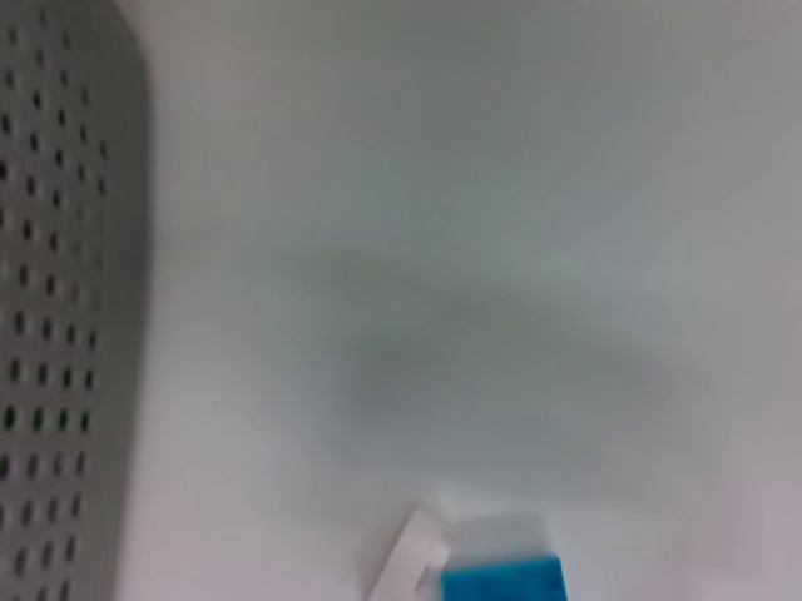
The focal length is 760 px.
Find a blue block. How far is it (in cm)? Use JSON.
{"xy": [533, 579], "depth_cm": 20.2}
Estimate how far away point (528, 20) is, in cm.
23.3
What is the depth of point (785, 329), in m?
0.212
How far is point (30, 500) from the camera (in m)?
0.170
